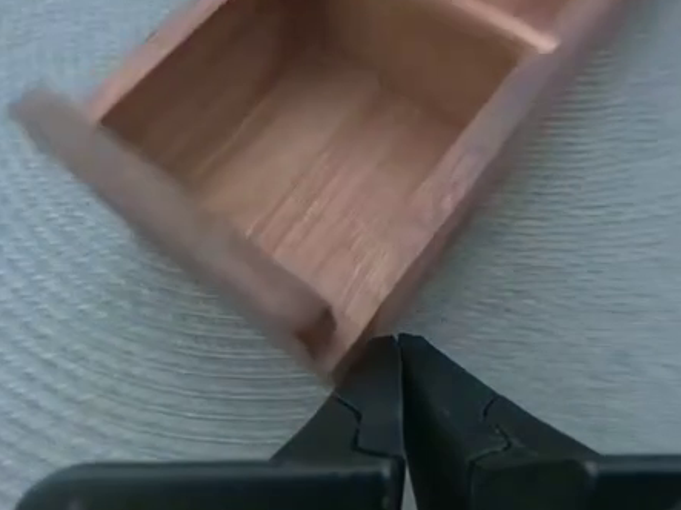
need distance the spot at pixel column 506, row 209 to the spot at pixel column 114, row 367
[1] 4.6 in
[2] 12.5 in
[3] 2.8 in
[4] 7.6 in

[1] 4.6 in

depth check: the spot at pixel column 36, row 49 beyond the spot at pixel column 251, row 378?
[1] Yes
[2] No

[1] Yes

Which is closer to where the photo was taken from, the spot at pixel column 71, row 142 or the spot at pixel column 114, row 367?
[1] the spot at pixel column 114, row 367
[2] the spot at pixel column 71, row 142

[2] the spot at pixel column 71, row 142

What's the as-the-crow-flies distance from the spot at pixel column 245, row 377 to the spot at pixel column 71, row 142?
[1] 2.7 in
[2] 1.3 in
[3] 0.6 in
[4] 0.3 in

[1] 2.7 in

